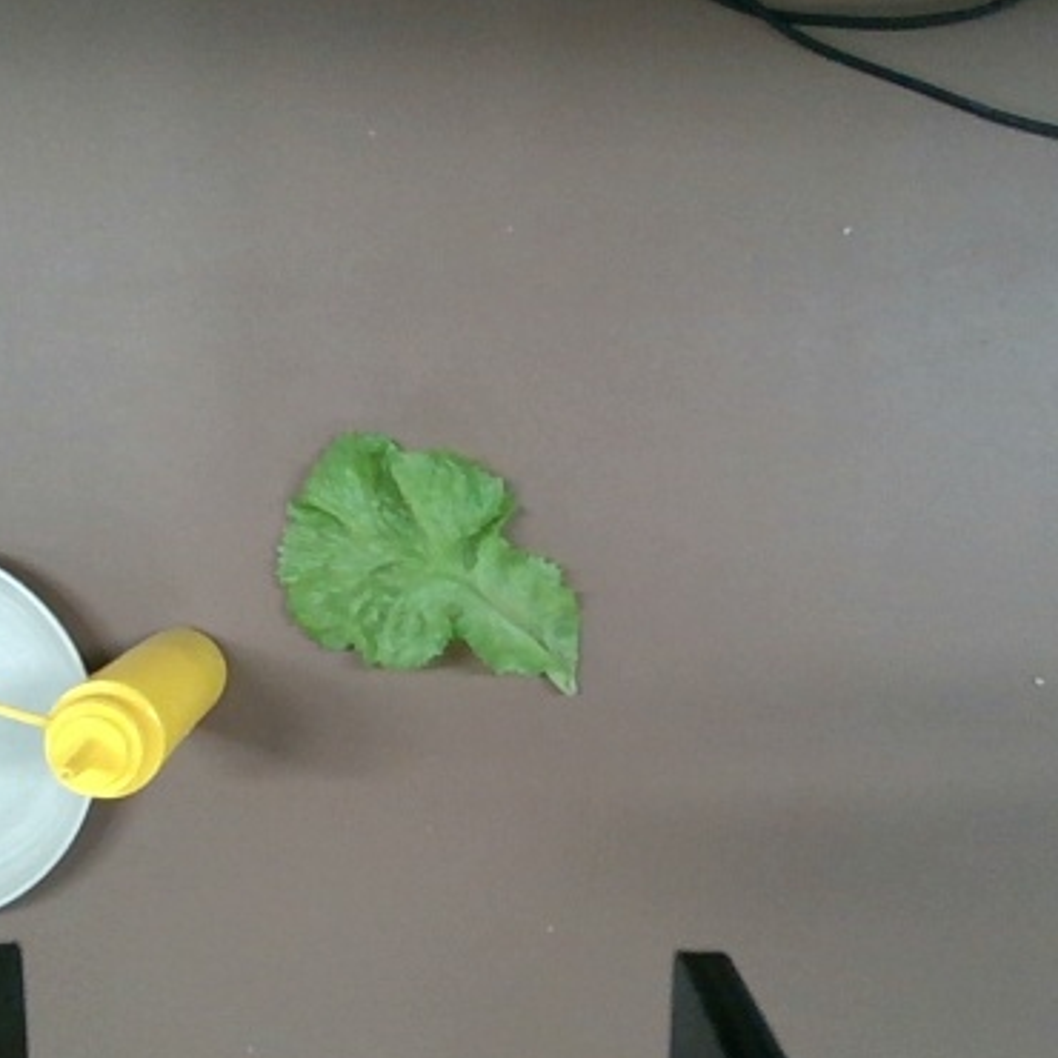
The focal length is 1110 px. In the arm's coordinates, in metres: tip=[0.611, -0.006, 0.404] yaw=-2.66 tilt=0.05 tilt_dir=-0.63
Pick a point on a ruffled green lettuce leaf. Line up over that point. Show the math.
Ruffled green lettuce leaf: at (424, 564)
Where the gripper would land: (419, 642)
Offset right in the picture ≈ 0.003 m
Offset up in the picture ≈ 0.038 m
Picture right, in the arm's axes = (cos(yaw), sin(yaw)) = (cos(-2.66), sin(-2.66)) = (-0.886, -0.463)
Picture up, in the arm's axes = (-sin(yaw), cos(yaw)) = (0.463, -0.886)
Move = offset right · picture right + offset up · picture up = 0.003 · (-0.886, -0.463) + 0.038 · (0.463, -0.886) = (0.015, -0.035) m
New position = tip + move = (0.611, -0.006) + (0.015, -0.035) = (0.626, -0.041) m
Length of the move = √(0.015² + (-0.035)²) = 0.038 m
Already lined up (within 0.02 m)? 0.038 ≥ 0.02, so no
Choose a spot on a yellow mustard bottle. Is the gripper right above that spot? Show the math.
Yellow mustard bottle: at (138, 713)
Where the gripper would land: (419, 642)
Offset right in the picture ≈ -0.107 m
Offset up in the picture ≈ -0.012 m
Picture right, in the arm's axes = (cos(yaw), sin(yaw)) = (cos(-2.66), sin(-2.66)) = (-0.886, -0.463)
Picture up, in the arm's axes = (-sin(yaw), cos(yaw)) = (0.463, -0.886)
Move = offset right · picture right + offset up · picture up = -0.107 · (-0.886, -0.463) + (-0.012) · (0.463, -0.886) = (0.089, 0.060) m
New position = tip + move = (0.611, -0.006) + (0.089, 0.060) = (0.700, 0.054) m
Length of the move = √(0.089² + 0.060²) = 0.107 m
Lined up (within 0.02 m)? 0.107 ≥ 0.02, so no
